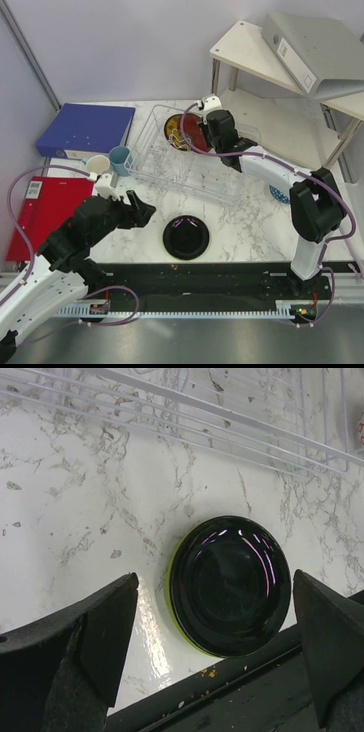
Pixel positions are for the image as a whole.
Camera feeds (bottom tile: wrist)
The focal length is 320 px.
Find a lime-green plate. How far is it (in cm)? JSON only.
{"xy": [174, 614], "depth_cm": 30.5}
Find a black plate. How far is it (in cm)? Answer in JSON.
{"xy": [229, 583], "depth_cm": 35.4}
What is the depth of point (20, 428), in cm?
28.1
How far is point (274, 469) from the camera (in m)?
0.43
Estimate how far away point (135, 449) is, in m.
0.33
